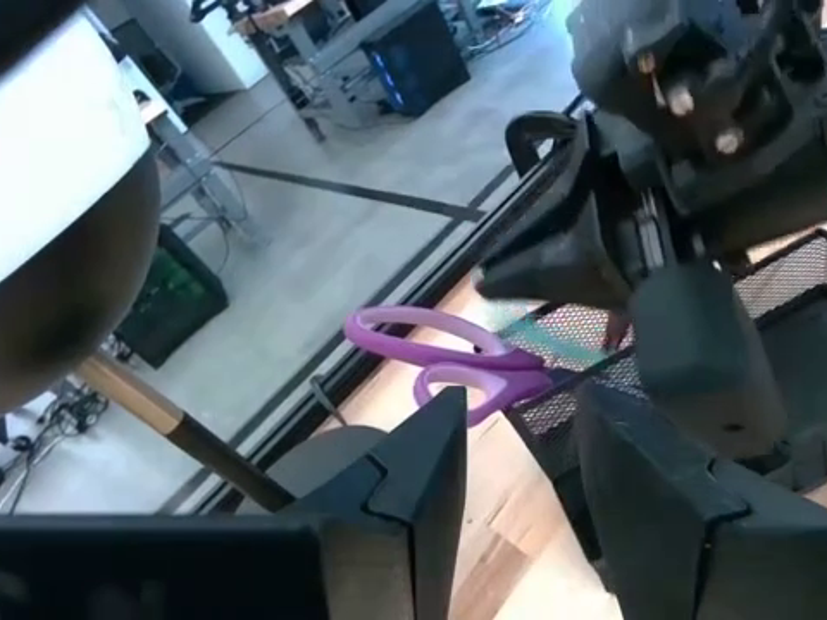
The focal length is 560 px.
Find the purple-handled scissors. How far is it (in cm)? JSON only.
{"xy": [435, 350], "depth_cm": 25.0}
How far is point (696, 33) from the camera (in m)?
0.132
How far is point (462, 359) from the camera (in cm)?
25.4
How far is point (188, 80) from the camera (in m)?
4.751
